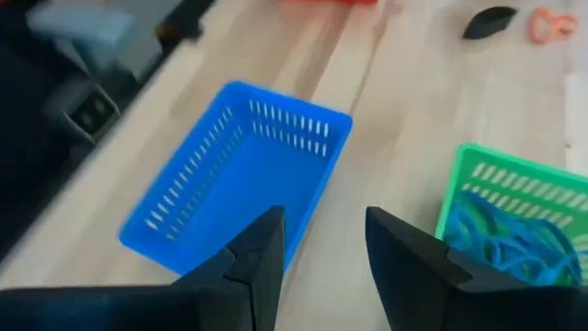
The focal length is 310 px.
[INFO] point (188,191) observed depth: 25.4 cm
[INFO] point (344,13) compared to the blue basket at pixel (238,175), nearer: The blue basket at pixel (238,175)
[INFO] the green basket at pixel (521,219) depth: 23.7 cm
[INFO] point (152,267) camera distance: 25.1 cm
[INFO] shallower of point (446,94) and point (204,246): Point (204,246)
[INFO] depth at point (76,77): 29.5 cm
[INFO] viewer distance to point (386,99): 31.9 cm
